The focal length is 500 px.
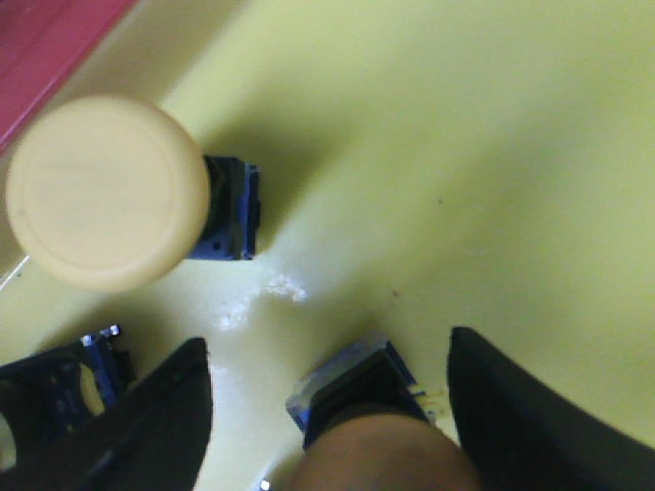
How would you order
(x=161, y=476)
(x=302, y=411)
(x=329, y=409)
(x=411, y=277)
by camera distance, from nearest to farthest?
(x=161, y=476) < (x=329, y=409) < (x=302, y=411) < (x=411, y=277)

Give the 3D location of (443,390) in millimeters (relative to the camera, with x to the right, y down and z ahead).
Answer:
(39, 52, 167)

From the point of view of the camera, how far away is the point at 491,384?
0.297 ft

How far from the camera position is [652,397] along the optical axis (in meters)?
0.163

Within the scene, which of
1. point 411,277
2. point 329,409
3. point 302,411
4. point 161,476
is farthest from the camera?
point 411,277

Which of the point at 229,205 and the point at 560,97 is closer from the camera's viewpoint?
the point at 229,205

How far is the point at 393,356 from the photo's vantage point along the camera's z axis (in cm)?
16.7

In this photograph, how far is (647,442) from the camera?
0.163 m

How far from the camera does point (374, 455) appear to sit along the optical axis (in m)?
0.085

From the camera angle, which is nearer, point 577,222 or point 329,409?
point 329,409

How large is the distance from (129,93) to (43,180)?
7.6 cm

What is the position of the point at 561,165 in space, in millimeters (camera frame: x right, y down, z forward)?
(78, -23, 167)

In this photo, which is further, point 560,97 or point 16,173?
point 560,97

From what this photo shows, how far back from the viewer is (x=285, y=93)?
0.563ft

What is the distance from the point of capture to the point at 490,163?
0.551 ft

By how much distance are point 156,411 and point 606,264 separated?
146 millimetres

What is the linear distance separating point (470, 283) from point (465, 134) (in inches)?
1.96

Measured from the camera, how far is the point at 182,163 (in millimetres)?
96

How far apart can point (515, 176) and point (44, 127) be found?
0.136 meters

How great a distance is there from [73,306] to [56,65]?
0.079m

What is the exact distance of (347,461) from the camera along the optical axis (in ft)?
0.279

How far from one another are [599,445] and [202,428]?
0.243 ft

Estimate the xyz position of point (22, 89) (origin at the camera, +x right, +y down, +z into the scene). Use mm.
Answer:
(-85, -40, 142)
